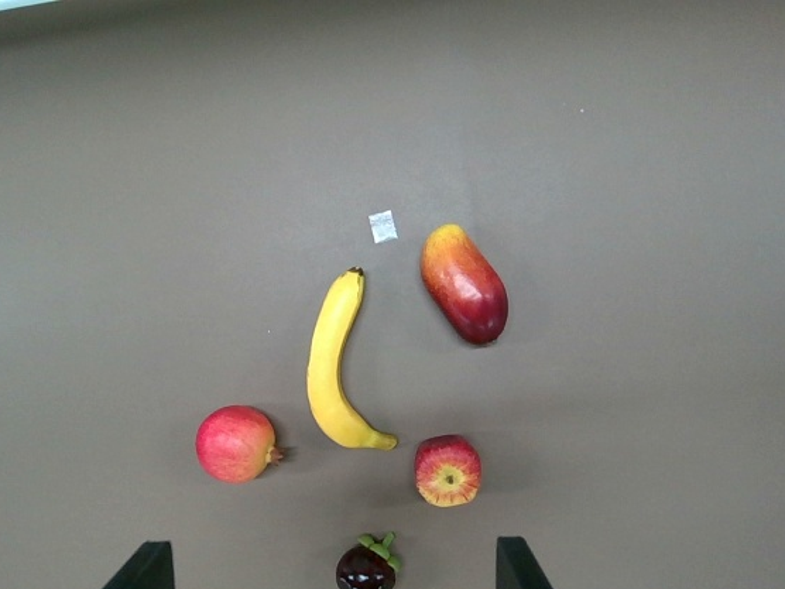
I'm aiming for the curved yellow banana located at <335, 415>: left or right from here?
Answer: left
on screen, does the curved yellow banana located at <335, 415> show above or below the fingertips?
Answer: above
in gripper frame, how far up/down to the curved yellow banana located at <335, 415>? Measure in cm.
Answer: 4.3 down
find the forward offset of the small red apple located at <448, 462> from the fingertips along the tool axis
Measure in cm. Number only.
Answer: 34.9
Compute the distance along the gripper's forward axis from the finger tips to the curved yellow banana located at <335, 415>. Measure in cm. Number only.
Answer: 38.4
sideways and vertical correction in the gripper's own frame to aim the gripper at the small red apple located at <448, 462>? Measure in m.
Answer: 0.081 right; 0.080 down
